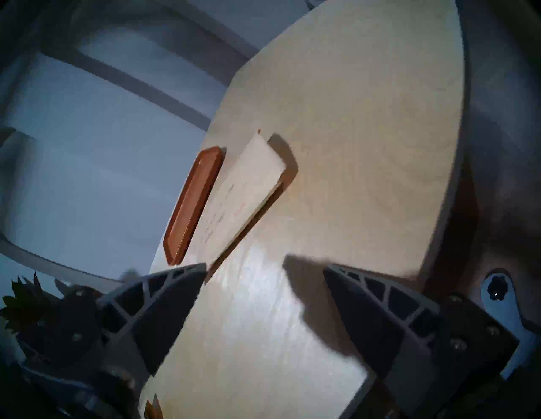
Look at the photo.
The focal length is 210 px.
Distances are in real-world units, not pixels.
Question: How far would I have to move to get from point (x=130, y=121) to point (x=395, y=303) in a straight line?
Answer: 156.1 centimeters

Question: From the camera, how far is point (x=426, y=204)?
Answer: 9.3 centimeters

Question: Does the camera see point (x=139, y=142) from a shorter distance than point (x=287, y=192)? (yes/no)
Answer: no

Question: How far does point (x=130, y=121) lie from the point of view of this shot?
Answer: 119.1 centimeters

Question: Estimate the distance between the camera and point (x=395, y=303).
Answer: 7.3 centimeters

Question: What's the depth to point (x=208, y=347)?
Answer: 19.9 centimeters

